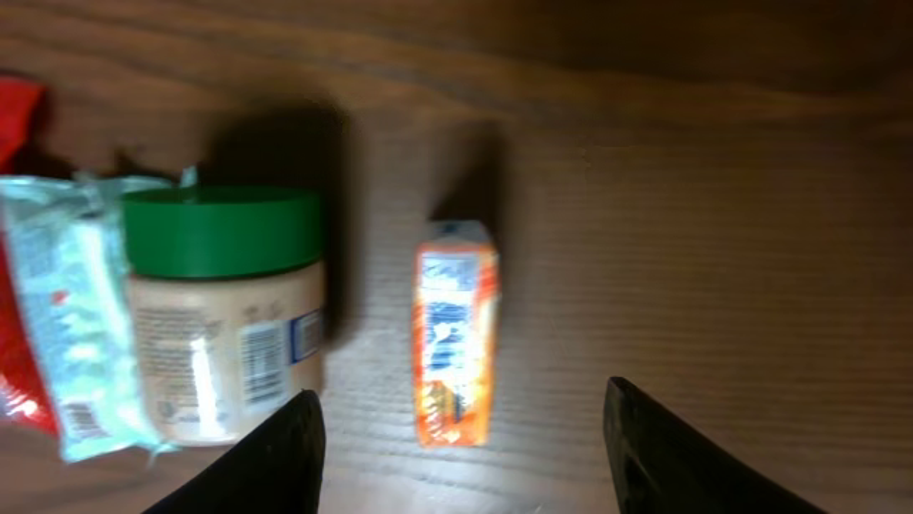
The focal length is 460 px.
1. At what distance from the camera does the jar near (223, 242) appear? Spell it out.
fourteen centimetres
2. At what distance from the camera does the pale mint foil packet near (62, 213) appear? Spell it out.
eighteen centimetres
3. Say whether the arm needs to shift left or right to align with the pale mint foil packet.
left
